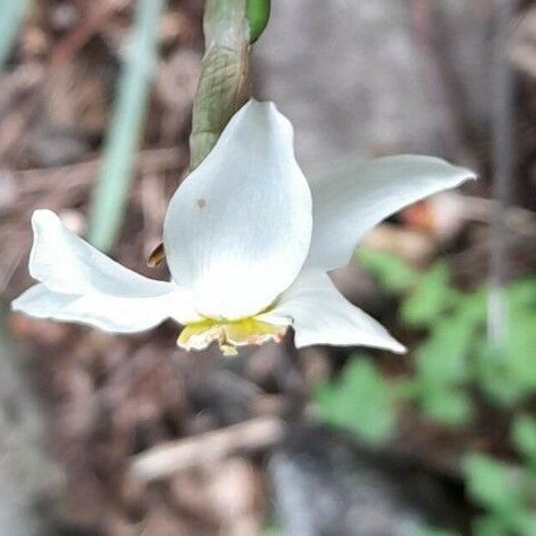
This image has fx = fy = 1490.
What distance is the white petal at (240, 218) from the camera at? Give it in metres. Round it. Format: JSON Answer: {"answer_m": 0.12}
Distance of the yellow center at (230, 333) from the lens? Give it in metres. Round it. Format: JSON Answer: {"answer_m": 0.13}
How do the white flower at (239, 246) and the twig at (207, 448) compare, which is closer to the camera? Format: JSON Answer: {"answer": "white flower"}
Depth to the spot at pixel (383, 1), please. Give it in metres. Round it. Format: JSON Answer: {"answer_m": 0.26}
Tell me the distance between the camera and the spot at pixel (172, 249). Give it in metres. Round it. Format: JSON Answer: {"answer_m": 0.13}
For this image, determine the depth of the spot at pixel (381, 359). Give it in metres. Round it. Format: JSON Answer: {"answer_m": 0.25}
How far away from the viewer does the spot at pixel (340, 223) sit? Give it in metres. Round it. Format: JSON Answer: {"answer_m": 0.13}
